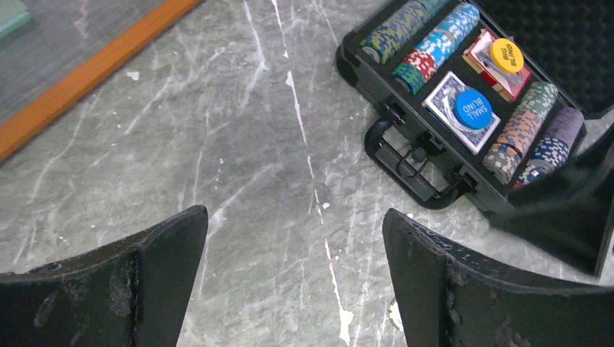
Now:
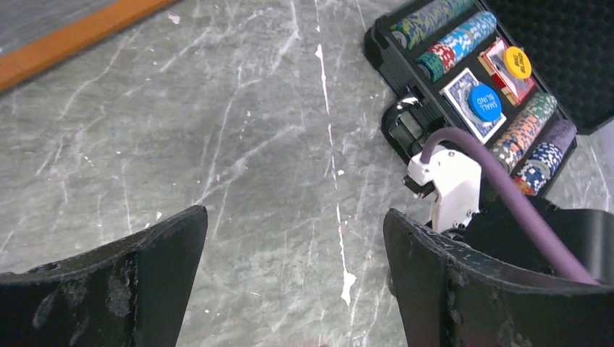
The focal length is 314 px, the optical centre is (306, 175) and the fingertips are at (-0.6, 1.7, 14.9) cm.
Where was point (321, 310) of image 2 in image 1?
out of view
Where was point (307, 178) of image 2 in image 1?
[290, 218]
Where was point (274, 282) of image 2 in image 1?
[267, 333]
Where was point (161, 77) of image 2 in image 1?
[126, 140]
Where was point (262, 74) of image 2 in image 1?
[231, 116]
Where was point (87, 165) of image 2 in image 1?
[63, 245]
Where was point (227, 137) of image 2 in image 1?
[202, 190]
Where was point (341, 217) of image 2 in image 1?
[331, 253]
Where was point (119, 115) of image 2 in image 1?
[89, 187]
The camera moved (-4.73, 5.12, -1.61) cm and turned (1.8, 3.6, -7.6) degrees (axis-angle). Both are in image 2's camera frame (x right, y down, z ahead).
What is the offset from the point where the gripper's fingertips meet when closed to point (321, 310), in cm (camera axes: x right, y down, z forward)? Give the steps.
Match in image 1: out of view, so can't triangulate
Estimated depth ~ 33.3 cm
Right of the camera = (x - centre x) * depth / focal length = (321 - 306) * 33.3 / 314 = 1.6 cm
Down from the camera = (y - centre y) * depth / focal length = (310 - 175) * 33.3 / 314 = 14.3 cm
From the fingertips = (right, down, depth) - fingertips = (1.6, 14.3, 33.3) - (-0.6, 1.7, 14.9) = (2.2, 12.6, 18.4) cm
Is that point where the fingertips would close? no
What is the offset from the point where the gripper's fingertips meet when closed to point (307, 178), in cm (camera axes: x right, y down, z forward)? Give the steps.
Match in image 1: (290, 218)
Lens distortion: small
Corrected for the turn = (290, 218) rotated by (-1.8, -3.6, 7.6) degrees = (264, 225)
Disparity in y = 225 - 178 = 47 px
Pixels from centre = 225 - 175 = 50 px
Depth = (focal length * move down - pixels from centre * move ahead) / disparity = (314 * 5.12 - 50 * (-1.61)) / 47 = (1607.68 - (-80.5)) / 47 = 1688.18 / 47 = 35.9 cm
Right of the camera = (x - centre x) * depth / focal length = (307 - 306) * 35.9 / 314 = 0.1 cm
Down from the camera = (y - centre y) * depth / focal length = (178 - 175) * 35.9 / 314 = 0.3 cm
From the fingertips = (right, down, depth) - fingertips = (0.1, 0.3, 35.9) - (-0.6, 1.7, 14.9) = (0.7, -1.4, 21.0) cm
Is that point where the fingertips would close? no
